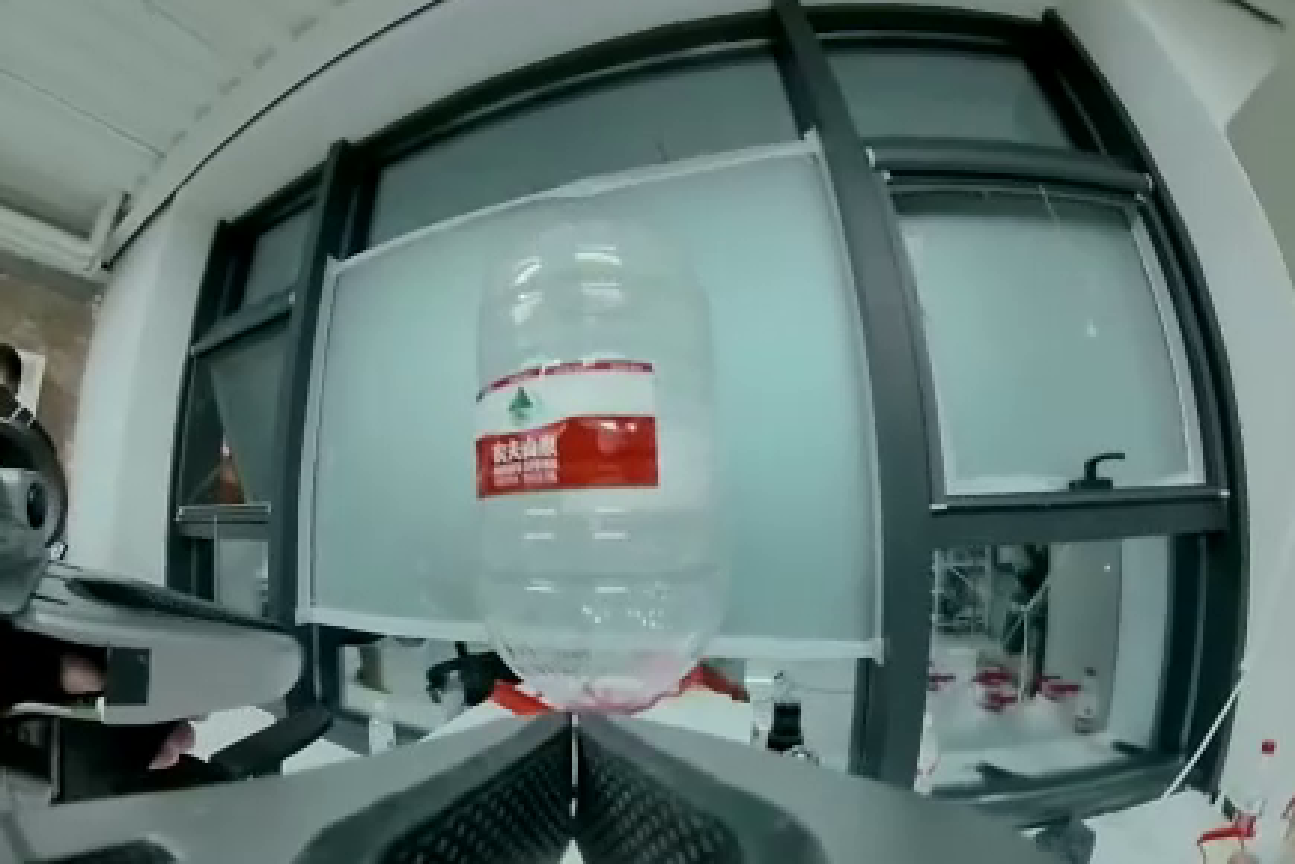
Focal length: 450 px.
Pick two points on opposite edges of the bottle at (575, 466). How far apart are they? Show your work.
Actual size ≈ 19.8 cm
Edges: (477, 466), (712, 466)
Size in pixels = 712 − 477 = 235 px
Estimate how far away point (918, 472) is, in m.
0.721
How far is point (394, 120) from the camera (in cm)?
132.4
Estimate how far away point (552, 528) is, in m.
0.344
